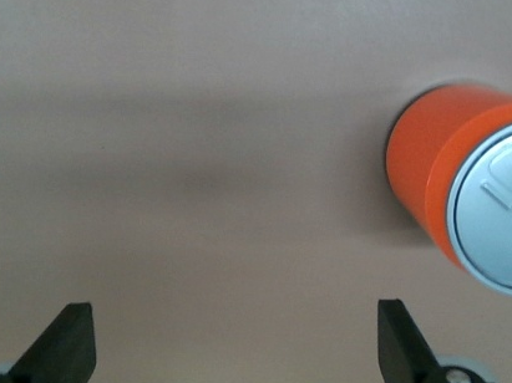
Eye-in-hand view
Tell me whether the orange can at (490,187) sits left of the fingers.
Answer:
no
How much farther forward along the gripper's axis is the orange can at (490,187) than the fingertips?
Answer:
25.0 cm
